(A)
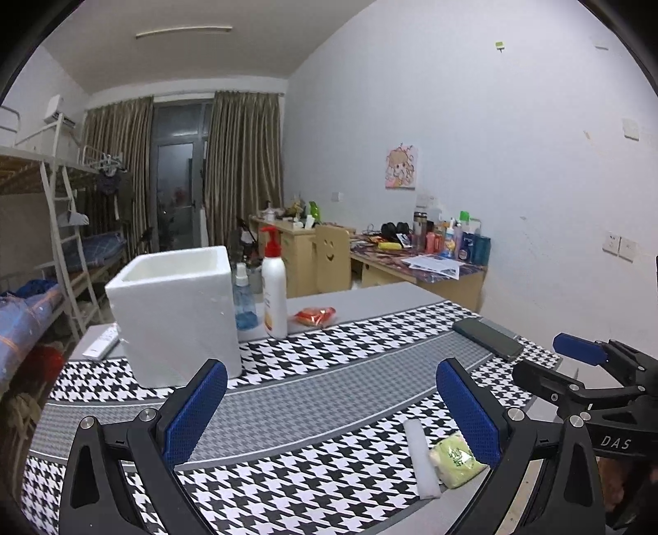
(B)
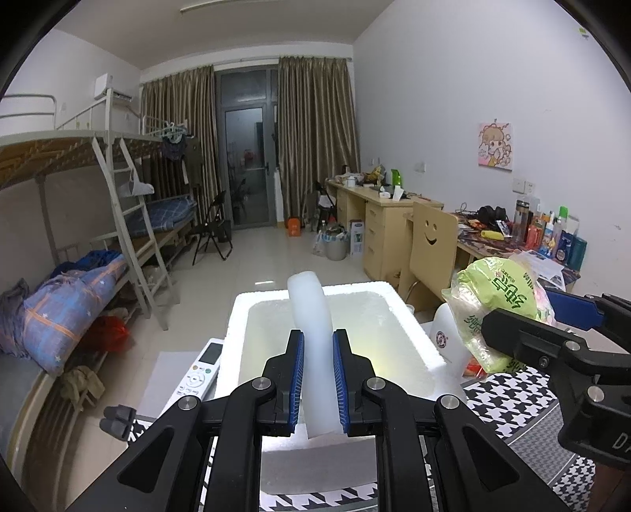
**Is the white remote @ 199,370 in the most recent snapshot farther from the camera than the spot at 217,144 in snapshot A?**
No

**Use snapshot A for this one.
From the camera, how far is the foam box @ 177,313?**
About 26.9 centimetres

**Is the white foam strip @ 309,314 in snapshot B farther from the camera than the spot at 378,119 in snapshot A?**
No

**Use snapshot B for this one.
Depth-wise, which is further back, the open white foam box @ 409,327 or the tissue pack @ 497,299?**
The open white foam box

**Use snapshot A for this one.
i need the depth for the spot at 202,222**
About 340.0 centimetres

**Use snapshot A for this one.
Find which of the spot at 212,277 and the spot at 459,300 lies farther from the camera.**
The spot at 459,300

